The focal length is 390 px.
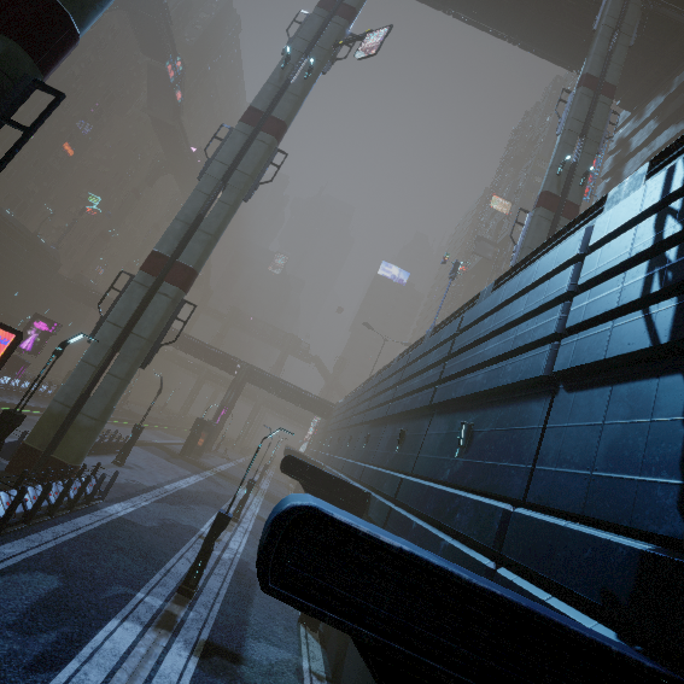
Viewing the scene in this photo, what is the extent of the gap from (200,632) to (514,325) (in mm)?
11375

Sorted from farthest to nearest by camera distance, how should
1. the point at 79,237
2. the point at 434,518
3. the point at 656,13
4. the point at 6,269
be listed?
the point at 79,237
the point at 6,269
the point at 656,13
the point at 434,518

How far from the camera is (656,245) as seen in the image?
6021 millimetres

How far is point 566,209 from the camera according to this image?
66.3ft

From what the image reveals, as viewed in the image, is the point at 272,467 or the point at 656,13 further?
the point at 272,467

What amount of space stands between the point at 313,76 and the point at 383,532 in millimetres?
23114

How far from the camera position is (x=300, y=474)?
1455 centimetres

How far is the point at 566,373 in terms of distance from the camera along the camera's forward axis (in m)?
6.76

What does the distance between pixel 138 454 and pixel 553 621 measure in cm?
3062

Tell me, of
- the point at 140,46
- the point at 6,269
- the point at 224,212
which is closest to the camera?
the point at 224,212

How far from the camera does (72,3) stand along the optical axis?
6.62 m

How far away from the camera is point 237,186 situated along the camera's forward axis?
18.0m

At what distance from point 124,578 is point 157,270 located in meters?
11.4

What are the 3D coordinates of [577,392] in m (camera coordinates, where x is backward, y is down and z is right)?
(-6.52, 0.84, 3.87)

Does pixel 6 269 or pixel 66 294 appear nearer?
pixel 6 269

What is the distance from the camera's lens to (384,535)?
3245mm

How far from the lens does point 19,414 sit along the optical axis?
39.9 feet

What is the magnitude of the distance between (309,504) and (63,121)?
229ft

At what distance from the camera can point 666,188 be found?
20.9 feet

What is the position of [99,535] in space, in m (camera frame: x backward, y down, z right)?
(-12.70, 6.48, -8.15)

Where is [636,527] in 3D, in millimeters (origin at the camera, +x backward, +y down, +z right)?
(-4497, 2106, 3324)

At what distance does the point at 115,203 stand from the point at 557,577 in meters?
82.6

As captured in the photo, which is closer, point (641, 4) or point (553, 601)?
point (553, 601)
